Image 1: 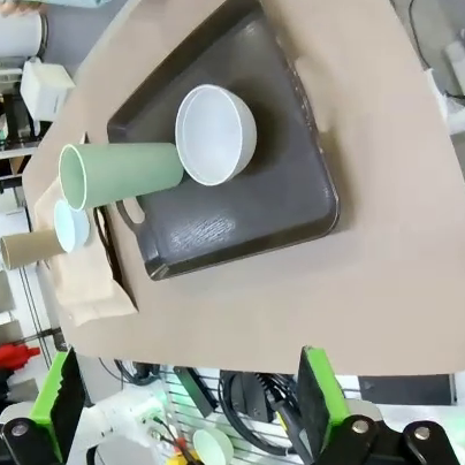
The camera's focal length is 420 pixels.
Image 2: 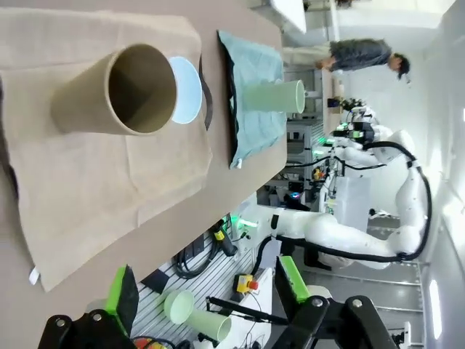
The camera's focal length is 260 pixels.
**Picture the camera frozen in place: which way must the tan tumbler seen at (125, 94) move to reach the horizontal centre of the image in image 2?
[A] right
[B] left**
A

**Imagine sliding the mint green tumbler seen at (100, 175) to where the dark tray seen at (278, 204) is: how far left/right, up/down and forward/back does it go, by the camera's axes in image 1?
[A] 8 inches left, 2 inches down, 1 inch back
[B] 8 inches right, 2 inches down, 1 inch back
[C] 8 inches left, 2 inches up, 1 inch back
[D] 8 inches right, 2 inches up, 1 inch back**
B

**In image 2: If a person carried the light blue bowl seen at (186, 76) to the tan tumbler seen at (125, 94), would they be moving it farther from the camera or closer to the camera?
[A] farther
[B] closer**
B

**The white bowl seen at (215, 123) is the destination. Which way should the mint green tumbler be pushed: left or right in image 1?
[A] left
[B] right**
B

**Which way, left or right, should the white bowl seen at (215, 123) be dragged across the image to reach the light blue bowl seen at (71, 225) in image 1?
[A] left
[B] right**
A

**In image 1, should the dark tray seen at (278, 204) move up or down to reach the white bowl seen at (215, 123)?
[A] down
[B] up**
B

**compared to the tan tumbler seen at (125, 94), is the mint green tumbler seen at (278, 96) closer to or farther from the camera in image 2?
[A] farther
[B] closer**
A

